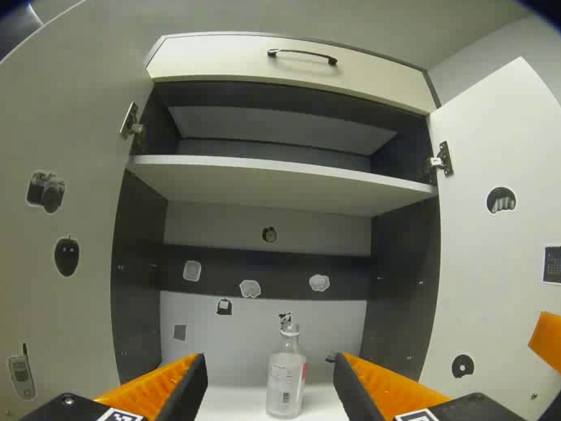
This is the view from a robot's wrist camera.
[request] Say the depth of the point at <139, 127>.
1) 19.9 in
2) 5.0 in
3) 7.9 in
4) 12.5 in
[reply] 4
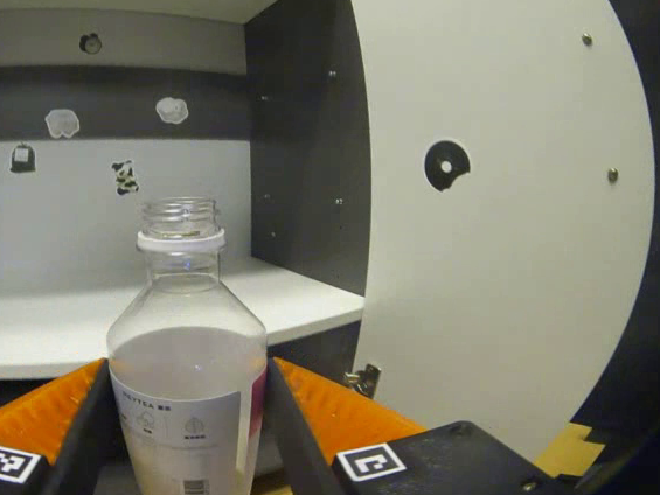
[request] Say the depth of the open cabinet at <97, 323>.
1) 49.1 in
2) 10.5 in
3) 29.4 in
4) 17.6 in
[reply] 2
